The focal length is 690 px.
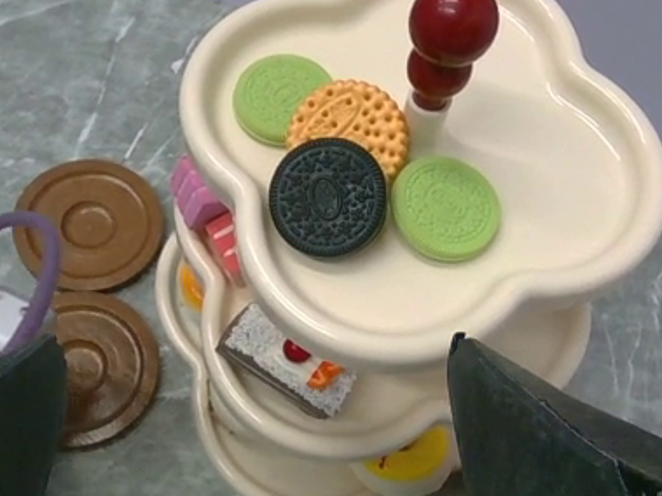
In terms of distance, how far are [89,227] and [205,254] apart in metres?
0.173

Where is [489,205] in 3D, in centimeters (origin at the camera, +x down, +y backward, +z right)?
(-1.7, -27.9, 6.3)

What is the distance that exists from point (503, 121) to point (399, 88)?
0.047 metres

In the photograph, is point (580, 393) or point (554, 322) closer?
point (554, 322)

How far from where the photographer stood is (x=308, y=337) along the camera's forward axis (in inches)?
9.80

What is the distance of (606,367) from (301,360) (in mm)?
333

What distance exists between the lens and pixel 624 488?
7.4cm

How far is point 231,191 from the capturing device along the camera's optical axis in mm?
270

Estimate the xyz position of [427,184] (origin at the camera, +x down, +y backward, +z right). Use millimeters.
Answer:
(-25, -276, 37)

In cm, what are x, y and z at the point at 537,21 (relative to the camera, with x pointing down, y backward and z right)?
(-10.1, -31.7, 9.2)

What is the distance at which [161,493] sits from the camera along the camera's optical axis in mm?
438

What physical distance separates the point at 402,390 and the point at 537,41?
0.578ft

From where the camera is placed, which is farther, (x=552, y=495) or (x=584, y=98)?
(x=584, y=98)

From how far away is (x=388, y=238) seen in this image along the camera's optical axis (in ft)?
0.900

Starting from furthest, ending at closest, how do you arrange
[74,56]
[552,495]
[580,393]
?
[74,56]
[580,393]
[552,495]

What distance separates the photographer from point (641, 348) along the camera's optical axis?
1.867 ft

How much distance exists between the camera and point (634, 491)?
7.3 cm

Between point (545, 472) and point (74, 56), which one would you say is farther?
point (74, 56)

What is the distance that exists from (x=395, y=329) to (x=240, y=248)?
0.215 feet

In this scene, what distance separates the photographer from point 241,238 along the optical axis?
0.855 feet

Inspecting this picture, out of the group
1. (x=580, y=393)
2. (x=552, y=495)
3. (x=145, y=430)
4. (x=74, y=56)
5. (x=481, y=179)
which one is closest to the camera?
(x=552, y=495)

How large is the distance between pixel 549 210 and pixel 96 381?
31.6 cm

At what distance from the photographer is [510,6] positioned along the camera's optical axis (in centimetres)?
32.5
